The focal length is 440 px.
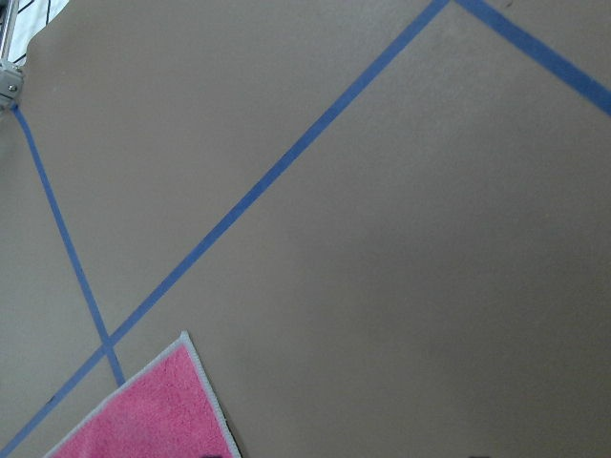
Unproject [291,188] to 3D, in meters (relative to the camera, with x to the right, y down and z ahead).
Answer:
(-0.010, -0.029, 0.323)

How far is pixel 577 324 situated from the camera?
0.221 metres

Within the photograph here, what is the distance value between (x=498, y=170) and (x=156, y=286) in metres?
0.282

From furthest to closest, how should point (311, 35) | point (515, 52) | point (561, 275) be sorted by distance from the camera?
point (311, 35), point (515, 52), point (561, 275)

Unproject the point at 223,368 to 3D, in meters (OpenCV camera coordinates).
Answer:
(-0.061, 0.105, 0.326)

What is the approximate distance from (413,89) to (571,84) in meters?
0.089

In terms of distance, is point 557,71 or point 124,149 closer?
point 557,71

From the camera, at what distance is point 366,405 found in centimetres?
26.8

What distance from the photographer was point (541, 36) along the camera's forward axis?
252 mm

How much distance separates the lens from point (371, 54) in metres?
0.308

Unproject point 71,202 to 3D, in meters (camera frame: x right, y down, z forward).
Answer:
(-0.246, -0.026, 0.462)

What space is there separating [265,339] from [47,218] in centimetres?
31.7

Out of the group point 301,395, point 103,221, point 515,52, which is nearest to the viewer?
point 515,52

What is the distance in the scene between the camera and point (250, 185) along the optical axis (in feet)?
1.126

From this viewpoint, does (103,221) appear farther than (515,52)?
Yes

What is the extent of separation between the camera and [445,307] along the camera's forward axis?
25.4 cm

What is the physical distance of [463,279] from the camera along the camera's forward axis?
9.92 inches

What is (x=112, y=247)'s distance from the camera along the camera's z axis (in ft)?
1.361

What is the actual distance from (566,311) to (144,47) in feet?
1.413

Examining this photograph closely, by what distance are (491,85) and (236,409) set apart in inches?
10.78

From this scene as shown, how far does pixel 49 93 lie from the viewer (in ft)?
1.714

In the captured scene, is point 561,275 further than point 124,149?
No

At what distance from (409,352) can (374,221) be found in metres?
0.083
